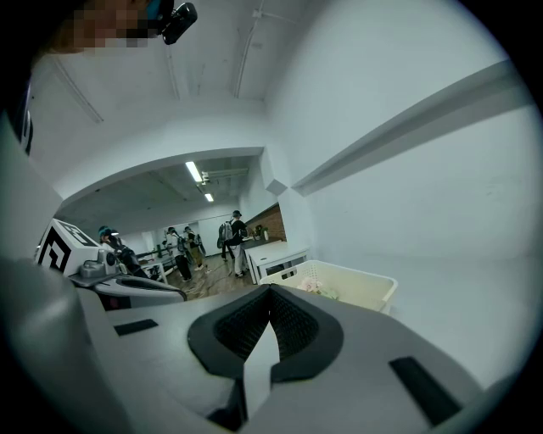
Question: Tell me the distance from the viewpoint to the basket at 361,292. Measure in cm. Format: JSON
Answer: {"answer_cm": 31.0}

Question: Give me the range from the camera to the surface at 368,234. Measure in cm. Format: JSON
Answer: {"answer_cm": 84.9}

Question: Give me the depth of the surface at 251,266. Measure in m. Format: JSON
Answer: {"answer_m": 2.352}

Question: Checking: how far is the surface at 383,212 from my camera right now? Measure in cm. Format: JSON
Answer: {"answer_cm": 71.5}

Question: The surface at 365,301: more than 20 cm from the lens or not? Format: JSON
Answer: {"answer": true}

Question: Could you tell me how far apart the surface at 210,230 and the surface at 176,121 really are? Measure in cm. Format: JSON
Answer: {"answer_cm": 480.6}

